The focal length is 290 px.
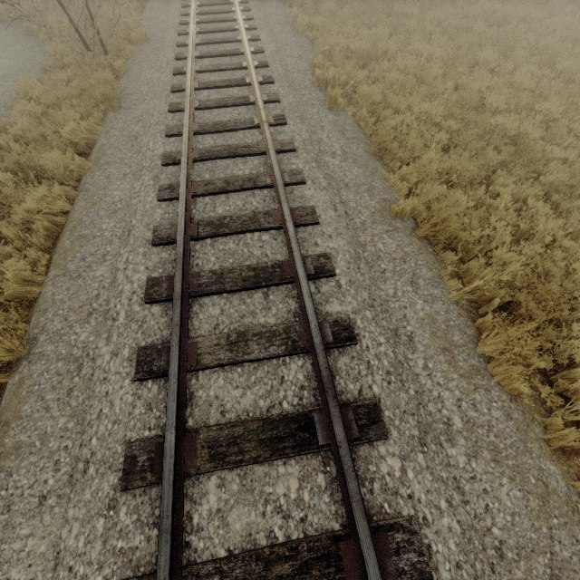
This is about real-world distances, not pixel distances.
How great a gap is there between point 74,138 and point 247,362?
6795 mm

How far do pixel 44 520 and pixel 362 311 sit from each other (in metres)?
3.75

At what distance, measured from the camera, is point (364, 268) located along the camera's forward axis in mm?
4094

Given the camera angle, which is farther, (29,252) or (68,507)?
(29,252)

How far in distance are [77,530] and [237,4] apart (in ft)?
46.7

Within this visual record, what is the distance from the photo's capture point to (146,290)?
3.76 metres

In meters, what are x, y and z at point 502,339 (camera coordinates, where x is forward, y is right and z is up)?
(3.39, 2.48, -0.58)

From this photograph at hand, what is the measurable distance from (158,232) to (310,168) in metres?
2.84

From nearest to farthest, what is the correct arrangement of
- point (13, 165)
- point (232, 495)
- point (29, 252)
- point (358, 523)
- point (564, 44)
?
1. point (358, 523)
2. point (232, 495)
3. point (29, 252)
4. point (13, 165)
5. point (564, 44)

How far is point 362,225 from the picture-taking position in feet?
15.2

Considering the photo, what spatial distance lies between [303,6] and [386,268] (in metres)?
12.6

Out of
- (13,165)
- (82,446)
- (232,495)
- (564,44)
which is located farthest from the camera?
(564,44)

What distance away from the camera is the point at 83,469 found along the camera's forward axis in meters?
2.79

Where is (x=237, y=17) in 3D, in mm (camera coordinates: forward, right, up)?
(9766, -1755, 9171)

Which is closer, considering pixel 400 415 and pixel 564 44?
pixel 400 415

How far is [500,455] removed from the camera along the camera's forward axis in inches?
113

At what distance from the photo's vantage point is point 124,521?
250cm

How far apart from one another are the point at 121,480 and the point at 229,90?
7.86m

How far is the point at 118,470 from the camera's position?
2713 mm

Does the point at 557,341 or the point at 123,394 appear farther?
the point at 557,341

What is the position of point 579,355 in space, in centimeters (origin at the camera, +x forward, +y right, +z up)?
(355, 355, -80)

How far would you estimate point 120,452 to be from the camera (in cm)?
279

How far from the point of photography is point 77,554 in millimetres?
2420
